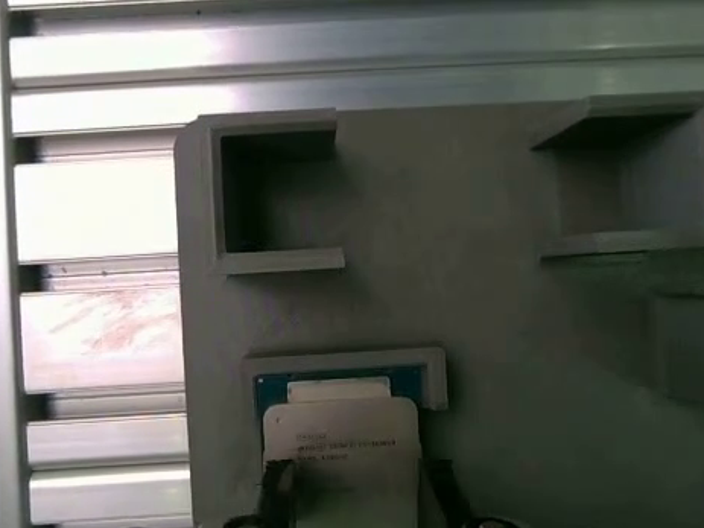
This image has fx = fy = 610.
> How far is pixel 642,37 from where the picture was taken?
0.195 m
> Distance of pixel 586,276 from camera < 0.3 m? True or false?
true
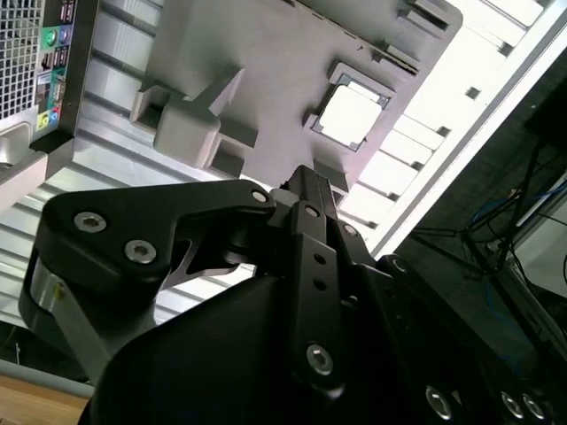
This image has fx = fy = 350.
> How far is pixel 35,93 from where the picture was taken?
0.266 m
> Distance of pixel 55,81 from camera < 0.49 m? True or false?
true
